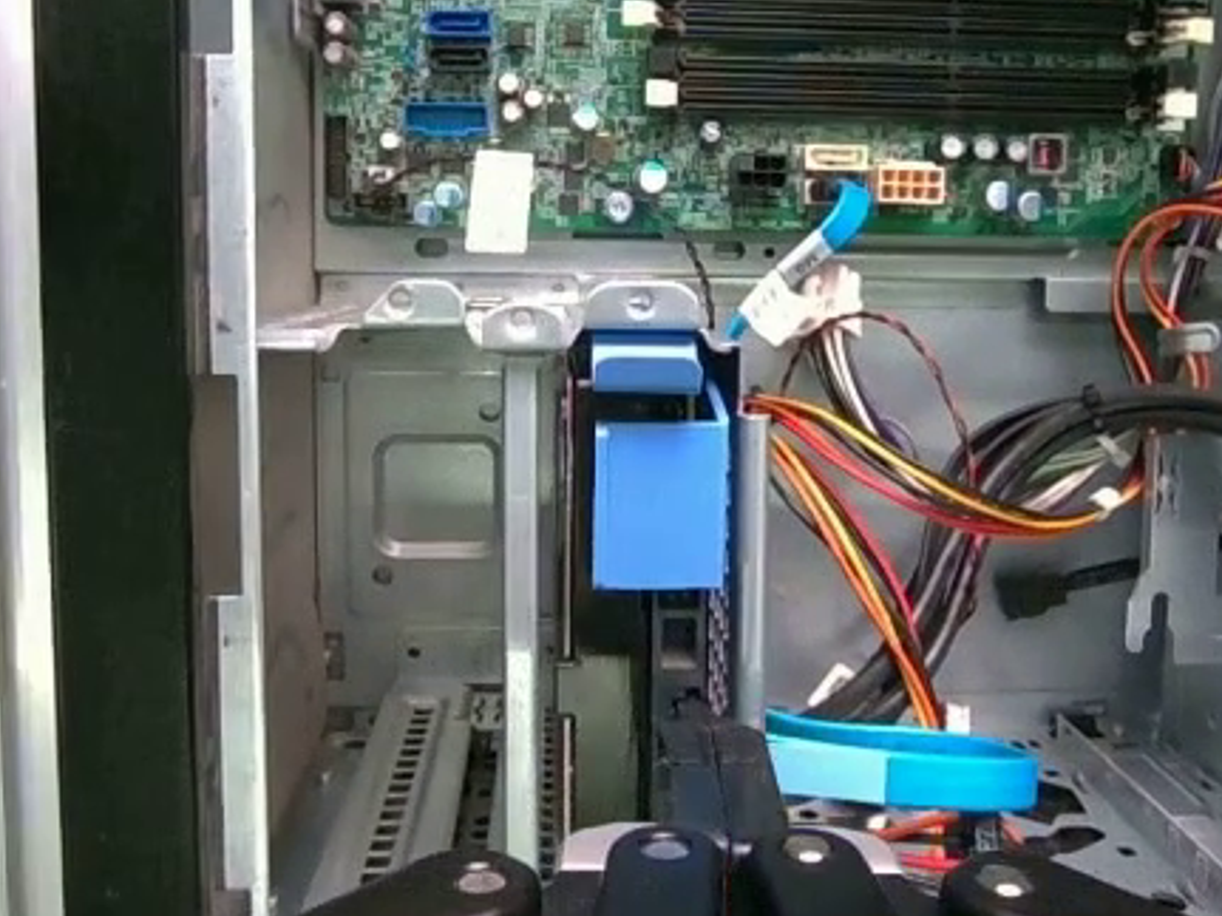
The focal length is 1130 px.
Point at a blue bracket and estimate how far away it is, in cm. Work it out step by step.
Position in the image: (840, 761)
Endpoints: (895, 807), (905, 728)
Apparent span = √((905 − 895)² + (807 − 728)²) = 80 px
Actual span ≈ 1.3 cm
Depth = focal length × actual span / apparent span = 1130 × 1.3 / 80 = 18.4 cm
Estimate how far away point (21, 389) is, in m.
0.320
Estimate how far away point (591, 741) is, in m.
0.181
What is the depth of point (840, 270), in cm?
31.5
